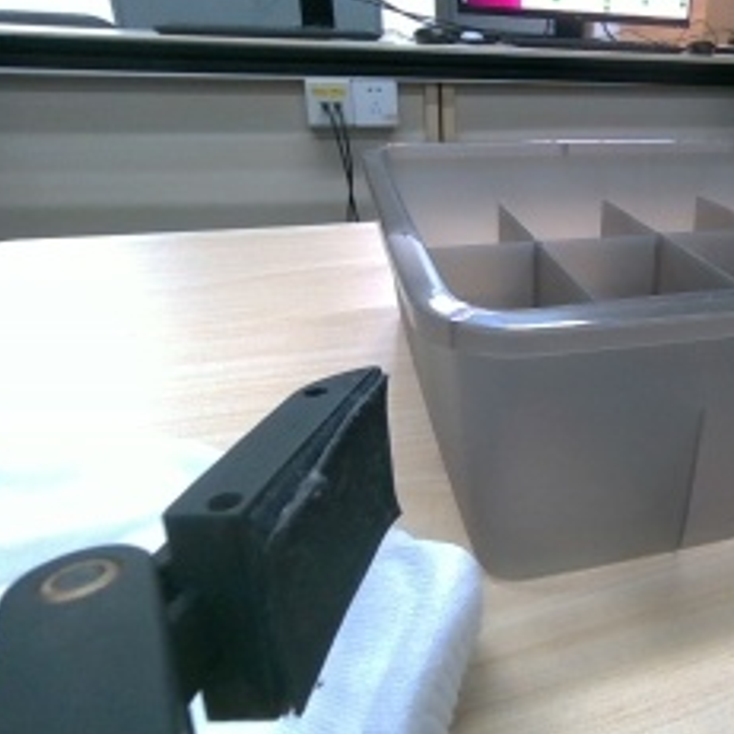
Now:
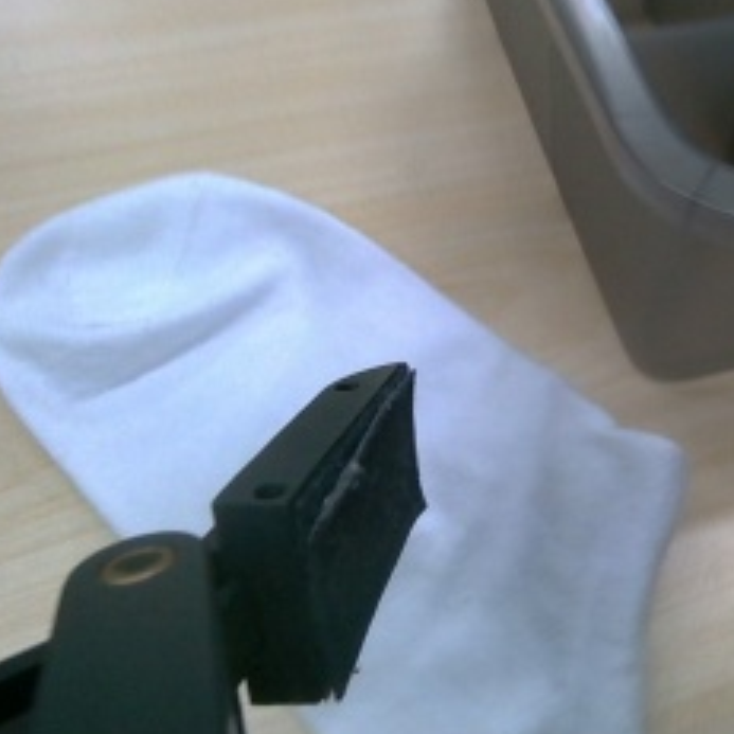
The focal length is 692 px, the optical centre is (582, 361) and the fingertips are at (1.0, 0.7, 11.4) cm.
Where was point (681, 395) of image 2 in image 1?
[527, 591]
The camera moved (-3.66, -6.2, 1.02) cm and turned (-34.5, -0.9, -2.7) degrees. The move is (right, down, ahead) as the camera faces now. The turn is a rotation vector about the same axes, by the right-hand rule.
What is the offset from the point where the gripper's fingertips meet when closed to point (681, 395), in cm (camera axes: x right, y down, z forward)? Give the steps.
In image 1: (527, 591)
Lens distortion: small
Without the rotation = (527, 591) rotated by (34.5, 0.9, 2.7) degrees = (538, 159)
Disparity in y = 159 - 395 = -236 px
Pixels from centre = 159 - 361 = -202 px
Depth = (focal length * move down - pixels from centre * move ahead) / disparity = (692 * (-6.2) - (-202) * 1.02) / (-236) = (-4290.4 - (-206.04)) / (-236) = -4084.36 / (-236) = 17.3 cm
Right of the camera = (x - centre x) * depth / focal length = (681 - 582) * 17.3 / 692 = 2.5 cm
Down from the camera = (y - centre y) * depth / focal length = (395 - 361) * 17.3 / 692 = 0.9 cm
Offset = (right, down, depth) - fingertips = (2.5, 0.9, 17.3) - (1.0, 0.7, 11.4) = (1.5, 0.2, 5.9) cm
Between the fingers? no
